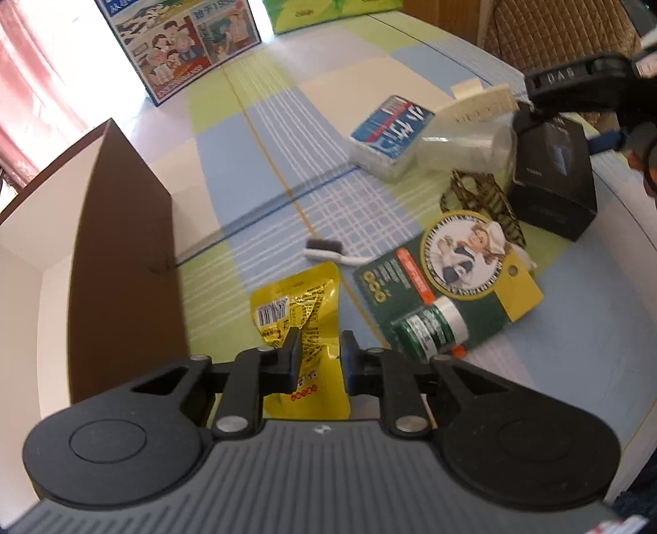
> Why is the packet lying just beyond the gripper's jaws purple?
It isn't purple; the packet is yellow.
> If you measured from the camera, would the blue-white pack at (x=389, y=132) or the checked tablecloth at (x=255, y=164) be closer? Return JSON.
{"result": "blue-white pack"}
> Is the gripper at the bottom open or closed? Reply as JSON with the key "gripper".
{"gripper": "open"}
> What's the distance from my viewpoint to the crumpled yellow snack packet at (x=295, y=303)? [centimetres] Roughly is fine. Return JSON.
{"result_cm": 15}
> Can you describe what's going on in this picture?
A black gripper reaches over a table covered with a pastel checked cloth. On it are a yellow packet, a white brush with dark bristles, a green card pack with a small jar, a blue and white box and a black box, with an open brown box at the left. Pink curtains and a brown quilted chair back show in the background.
